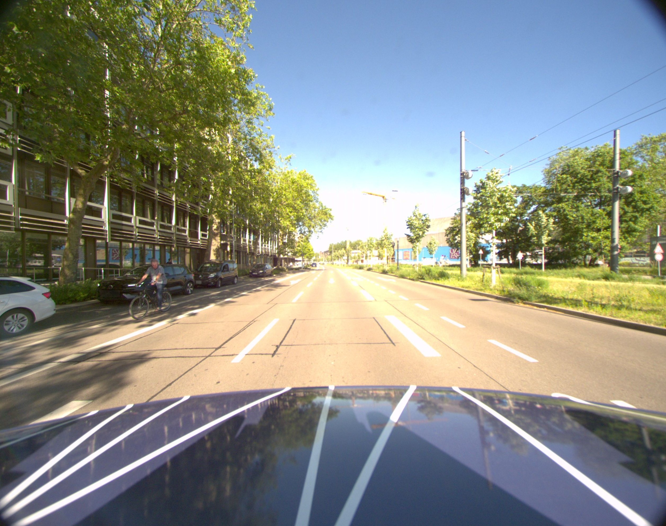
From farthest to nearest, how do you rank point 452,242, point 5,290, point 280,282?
point 452,242, point 280,282, point 5,290

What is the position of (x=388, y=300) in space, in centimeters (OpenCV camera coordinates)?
(231, 158, 1000)

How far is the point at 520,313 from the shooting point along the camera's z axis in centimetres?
725

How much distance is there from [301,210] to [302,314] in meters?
26.1

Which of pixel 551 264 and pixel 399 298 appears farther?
pixel 551 264

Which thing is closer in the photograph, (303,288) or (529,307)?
(529,307)

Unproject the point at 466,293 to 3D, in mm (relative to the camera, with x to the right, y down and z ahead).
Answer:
(5968, 1361, 10791)

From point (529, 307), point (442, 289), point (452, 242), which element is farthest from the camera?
point (452, 242)

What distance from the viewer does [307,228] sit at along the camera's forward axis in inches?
1801

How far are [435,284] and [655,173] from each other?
144ft

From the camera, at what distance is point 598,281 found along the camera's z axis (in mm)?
14605

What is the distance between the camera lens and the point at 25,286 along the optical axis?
6.08 metres

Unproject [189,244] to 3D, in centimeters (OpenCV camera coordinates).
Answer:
(-1626, -213, 2729)

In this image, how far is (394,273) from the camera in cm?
2497

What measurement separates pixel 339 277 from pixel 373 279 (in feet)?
14.6

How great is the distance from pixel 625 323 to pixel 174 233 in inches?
1185

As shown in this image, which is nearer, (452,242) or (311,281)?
(311,281)

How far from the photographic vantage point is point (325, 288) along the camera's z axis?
598 inches

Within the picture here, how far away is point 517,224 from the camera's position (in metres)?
45.5

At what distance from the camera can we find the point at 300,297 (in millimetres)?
11653

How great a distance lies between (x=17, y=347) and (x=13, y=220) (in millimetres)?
11880

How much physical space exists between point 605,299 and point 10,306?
57.0 feet

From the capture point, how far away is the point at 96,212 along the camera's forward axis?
17552 mm
